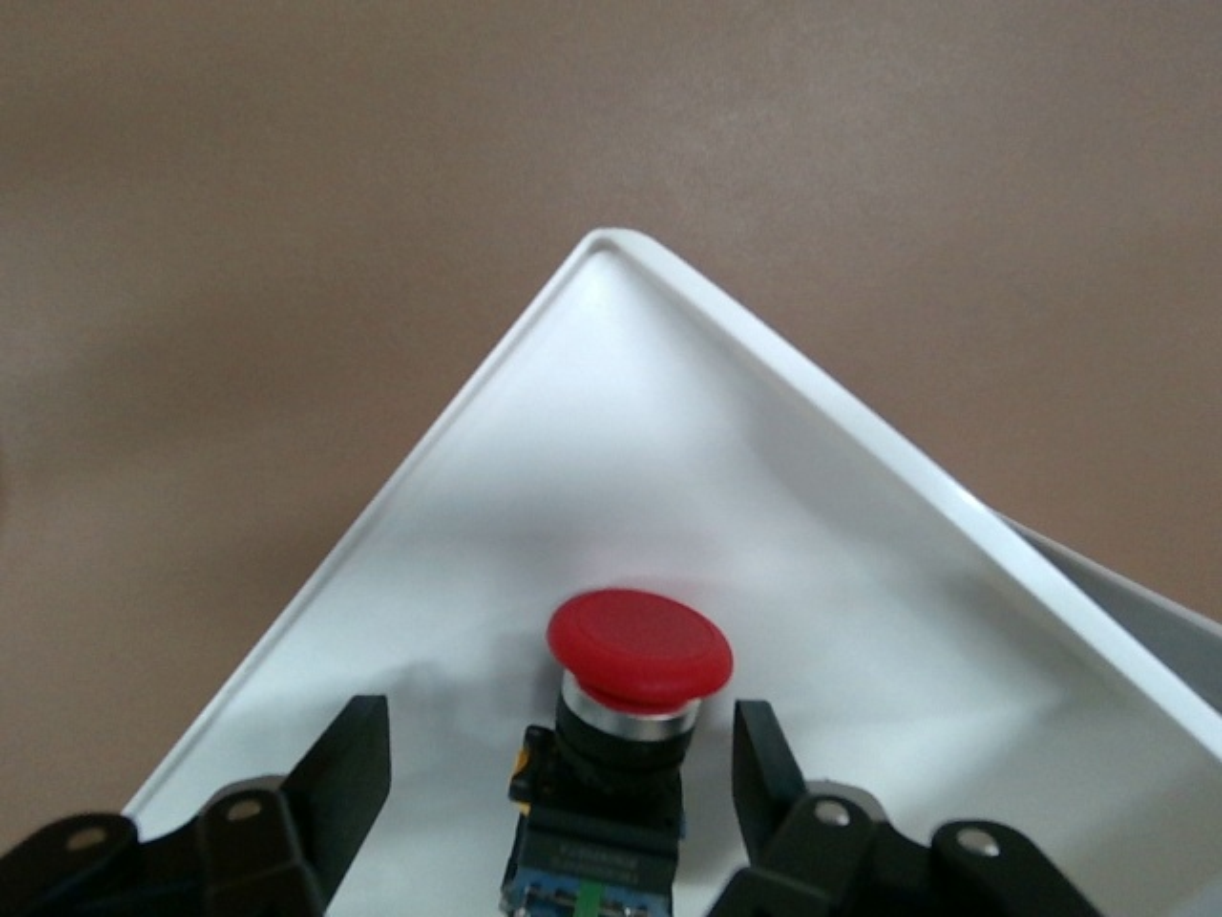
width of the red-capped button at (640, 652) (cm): 2.7
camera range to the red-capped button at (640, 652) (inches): 5.9
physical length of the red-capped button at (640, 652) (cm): 3.9
